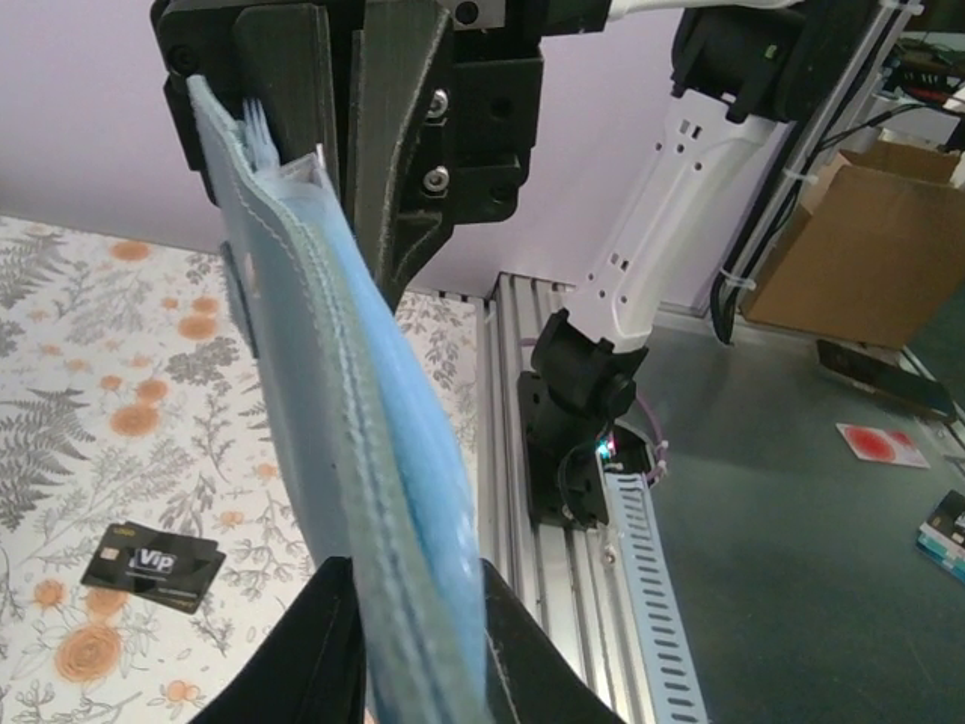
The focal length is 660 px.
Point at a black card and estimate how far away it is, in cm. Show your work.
Position in the image: (153, 564)
Edge pixels: (98, 549), (211, 580)
Apparent size = √((211 - 98)² + (580 - 549)²) = 117 px
Real size ≈ 8.8 cm
Depth = focal length · real size / apparent size = 660 · 8.8 / 117 = 49.6 cm
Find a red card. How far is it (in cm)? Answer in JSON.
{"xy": [881, 445], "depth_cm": 73.1}
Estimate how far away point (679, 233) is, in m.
0.470
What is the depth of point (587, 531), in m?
0.570
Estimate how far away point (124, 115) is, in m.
0.791
